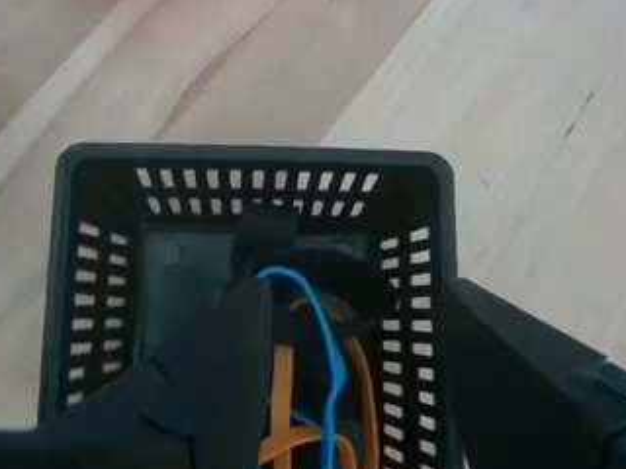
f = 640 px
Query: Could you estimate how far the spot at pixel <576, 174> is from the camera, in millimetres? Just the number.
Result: 247
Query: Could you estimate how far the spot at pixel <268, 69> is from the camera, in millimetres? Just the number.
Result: 239
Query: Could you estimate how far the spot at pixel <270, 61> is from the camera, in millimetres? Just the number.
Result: 239
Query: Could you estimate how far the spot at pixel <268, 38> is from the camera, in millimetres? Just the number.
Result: 241
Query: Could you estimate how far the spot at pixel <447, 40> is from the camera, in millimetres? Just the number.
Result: 248
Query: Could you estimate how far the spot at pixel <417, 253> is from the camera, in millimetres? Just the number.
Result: 202
